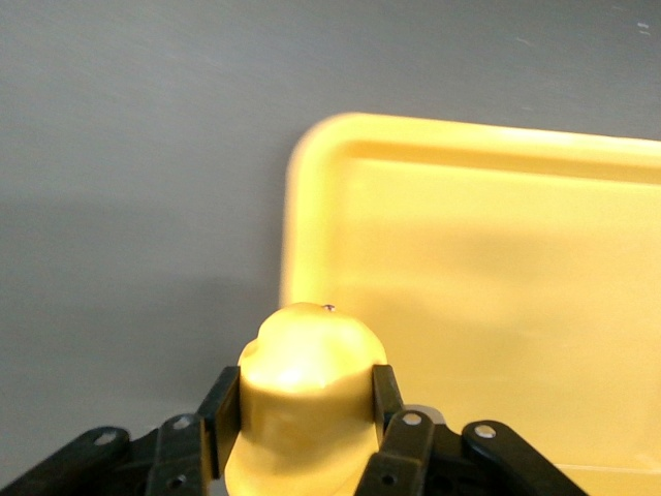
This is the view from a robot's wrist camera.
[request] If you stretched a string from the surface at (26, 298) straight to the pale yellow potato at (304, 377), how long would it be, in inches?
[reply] Approx. 9.1 in
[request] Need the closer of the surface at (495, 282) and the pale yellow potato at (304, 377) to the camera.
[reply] The pale yellow potato at (304, 377)
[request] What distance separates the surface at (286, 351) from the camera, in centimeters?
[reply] Approx. 14.3 cm
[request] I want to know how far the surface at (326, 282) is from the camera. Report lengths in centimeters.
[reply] Approx. 25.7 cm
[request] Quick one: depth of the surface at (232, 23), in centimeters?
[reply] Approx. 22.8 cm
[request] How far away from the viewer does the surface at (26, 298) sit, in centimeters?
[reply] Approx. 26.4 cm
